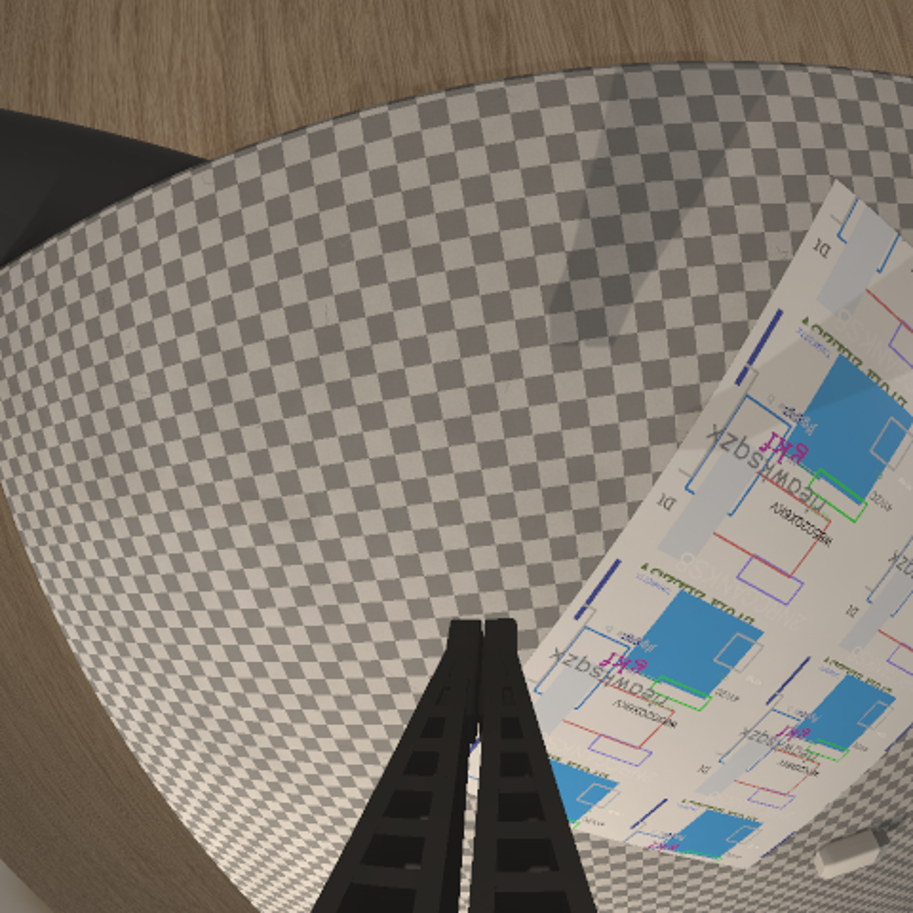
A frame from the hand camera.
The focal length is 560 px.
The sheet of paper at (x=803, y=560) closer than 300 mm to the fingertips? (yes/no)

yes

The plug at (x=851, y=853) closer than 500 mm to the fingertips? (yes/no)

yes

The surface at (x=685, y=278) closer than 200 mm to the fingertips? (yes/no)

yes

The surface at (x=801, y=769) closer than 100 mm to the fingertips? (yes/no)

no

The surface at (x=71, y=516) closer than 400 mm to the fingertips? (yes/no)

yes

